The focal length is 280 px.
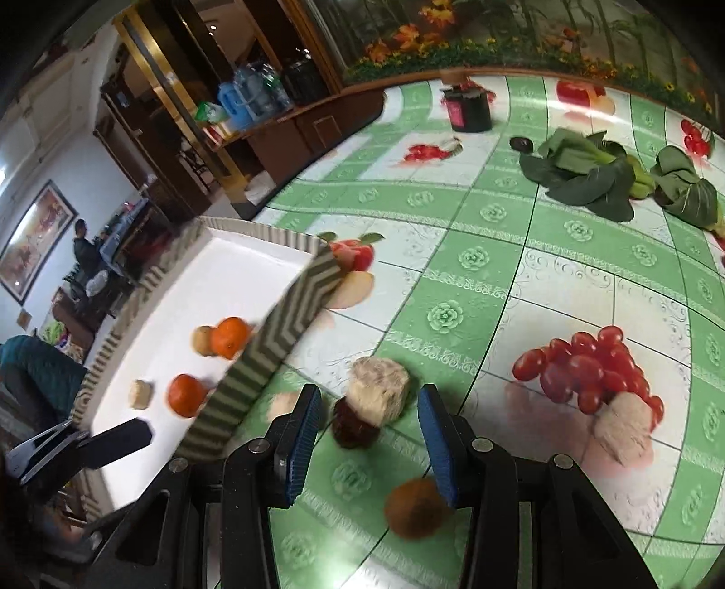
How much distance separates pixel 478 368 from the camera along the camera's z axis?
134 mm

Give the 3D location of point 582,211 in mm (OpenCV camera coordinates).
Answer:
(174, -88, 160)

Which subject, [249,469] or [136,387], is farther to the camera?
[136,387]

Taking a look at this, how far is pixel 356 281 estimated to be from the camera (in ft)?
0.652

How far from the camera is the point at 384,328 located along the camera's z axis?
16.9cm

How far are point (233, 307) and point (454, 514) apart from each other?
8.78 inches

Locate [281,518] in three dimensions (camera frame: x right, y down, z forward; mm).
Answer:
(-46, 108, 121)

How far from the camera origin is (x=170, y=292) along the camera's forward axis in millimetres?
281

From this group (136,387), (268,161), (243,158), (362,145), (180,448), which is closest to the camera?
(180,448)

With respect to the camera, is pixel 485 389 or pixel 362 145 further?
pixel 362 145

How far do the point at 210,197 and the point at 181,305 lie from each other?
157.35 inches

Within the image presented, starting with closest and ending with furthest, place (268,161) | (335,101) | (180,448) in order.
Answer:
(180,448)
(335,101)
(268,161)

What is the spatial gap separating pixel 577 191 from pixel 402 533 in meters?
0.261

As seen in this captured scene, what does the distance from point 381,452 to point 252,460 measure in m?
0.076

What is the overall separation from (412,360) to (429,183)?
18.2 centimetres

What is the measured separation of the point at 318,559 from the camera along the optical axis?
0.103 metres

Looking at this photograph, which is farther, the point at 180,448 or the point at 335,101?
the point at 335,101

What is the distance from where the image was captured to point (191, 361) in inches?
8.20

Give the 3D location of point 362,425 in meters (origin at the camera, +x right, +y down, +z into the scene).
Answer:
(-0.001, 0.049, 0.126)

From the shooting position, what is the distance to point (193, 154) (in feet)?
9.937

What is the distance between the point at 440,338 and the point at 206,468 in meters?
0.128

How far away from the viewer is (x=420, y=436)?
12.7cm

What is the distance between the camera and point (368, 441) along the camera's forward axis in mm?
128
